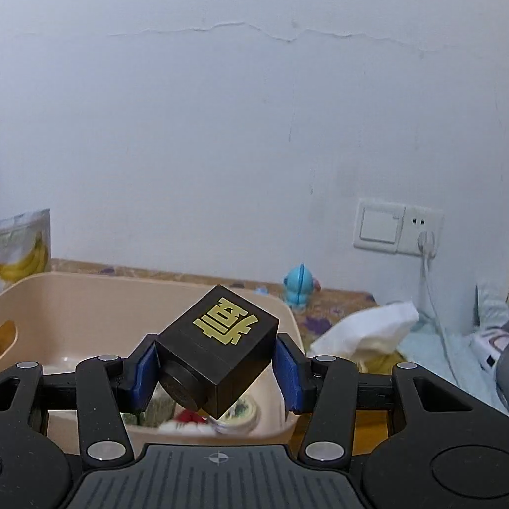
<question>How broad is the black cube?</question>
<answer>The width of the black cube is 2 inches.</answer>
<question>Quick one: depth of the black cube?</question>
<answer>The distance between the camera and the black cube comes out to 5 inches.</answer>
